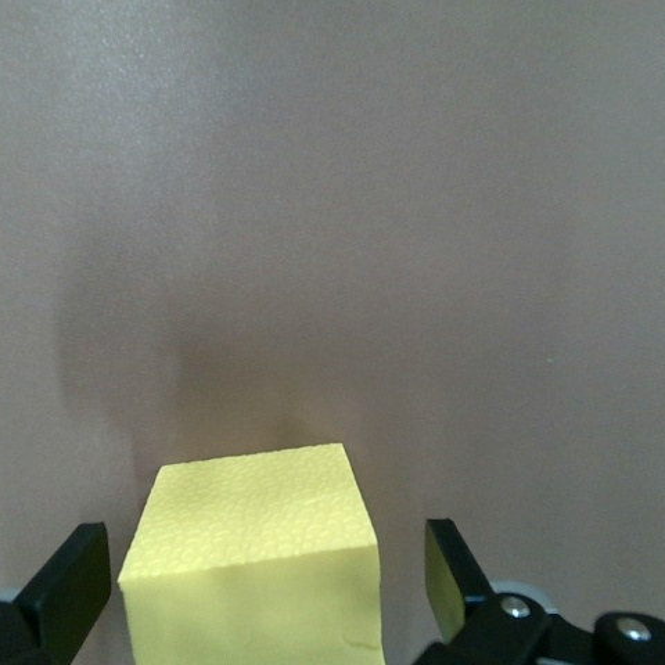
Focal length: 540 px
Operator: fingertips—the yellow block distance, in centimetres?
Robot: ~5.0 cm
